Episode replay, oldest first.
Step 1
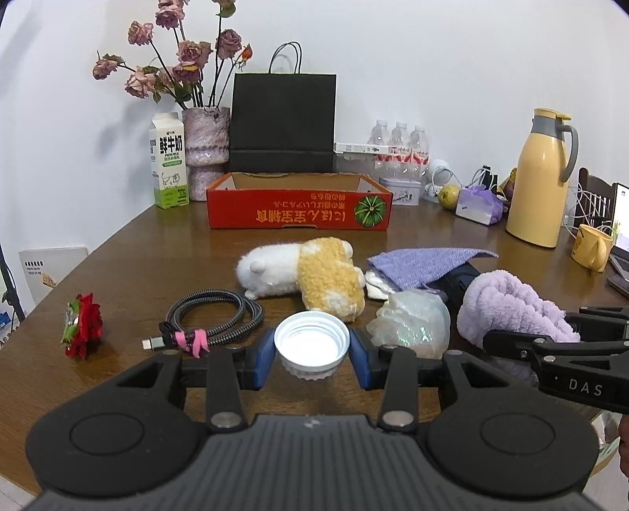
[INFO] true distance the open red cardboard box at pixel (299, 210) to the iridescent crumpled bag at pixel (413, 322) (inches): 13.7
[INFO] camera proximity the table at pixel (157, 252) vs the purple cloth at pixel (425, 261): purple cloth
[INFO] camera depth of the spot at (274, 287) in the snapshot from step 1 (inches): 11.5
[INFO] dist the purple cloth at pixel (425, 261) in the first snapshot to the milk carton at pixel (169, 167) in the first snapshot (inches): 23.4
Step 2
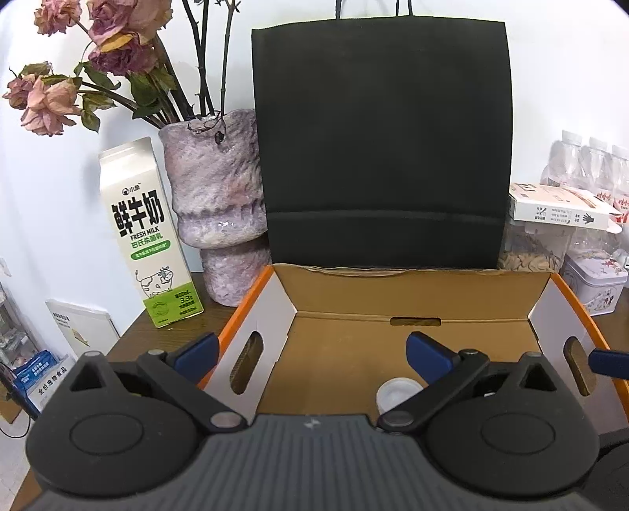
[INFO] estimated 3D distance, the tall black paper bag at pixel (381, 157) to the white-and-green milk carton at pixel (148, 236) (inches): 10.5
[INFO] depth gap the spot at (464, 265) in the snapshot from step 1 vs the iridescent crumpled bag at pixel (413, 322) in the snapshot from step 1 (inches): 4.3
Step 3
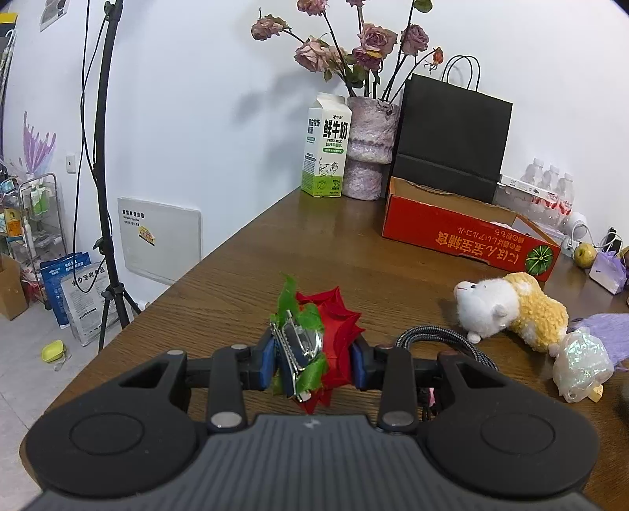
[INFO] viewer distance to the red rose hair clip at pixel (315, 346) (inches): 4.6
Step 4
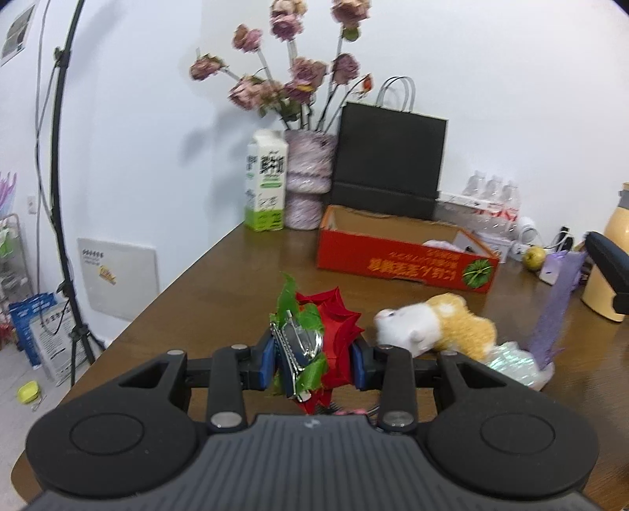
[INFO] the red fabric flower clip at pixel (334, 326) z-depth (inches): 5.0
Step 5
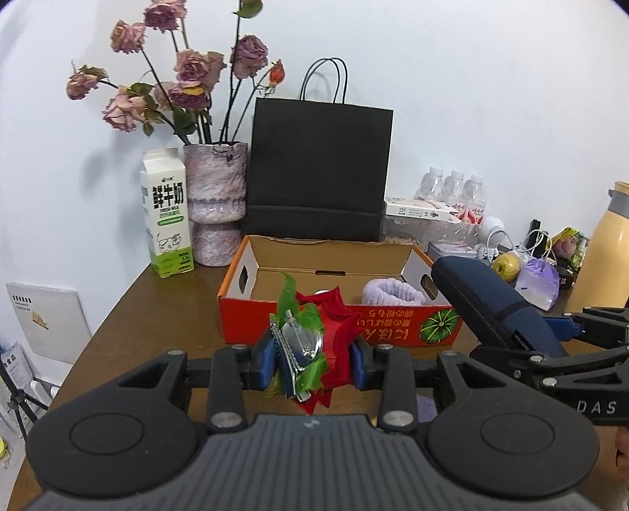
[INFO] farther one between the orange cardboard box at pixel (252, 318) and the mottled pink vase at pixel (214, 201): mottled pink vase
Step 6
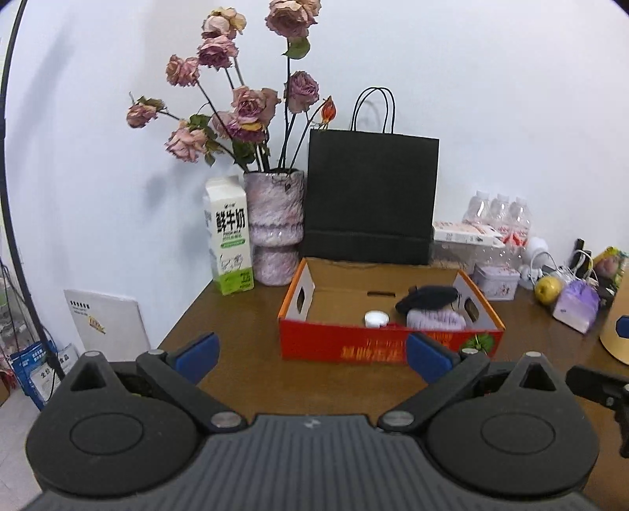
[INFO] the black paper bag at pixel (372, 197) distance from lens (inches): 21.5
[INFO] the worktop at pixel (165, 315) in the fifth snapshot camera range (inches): 15.8
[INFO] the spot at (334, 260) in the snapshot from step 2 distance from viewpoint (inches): 12.4
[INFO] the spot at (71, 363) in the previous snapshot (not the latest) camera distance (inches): 30.2
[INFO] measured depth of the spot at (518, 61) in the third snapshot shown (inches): 19.9
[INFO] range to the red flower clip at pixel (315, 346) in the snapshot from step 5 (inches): 4.6
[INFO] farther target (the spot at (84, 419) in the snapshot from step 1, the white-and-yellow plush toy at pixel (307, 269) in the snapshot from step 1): white-and-yellow plush toy at pixel (307, 269) in the snapshot from step 1
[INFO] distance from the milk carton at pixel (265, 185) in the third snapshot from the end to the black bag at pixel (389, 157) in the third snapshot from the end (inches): 11.5
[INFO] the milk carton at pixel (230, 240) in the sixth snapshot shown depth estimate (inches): 21.8
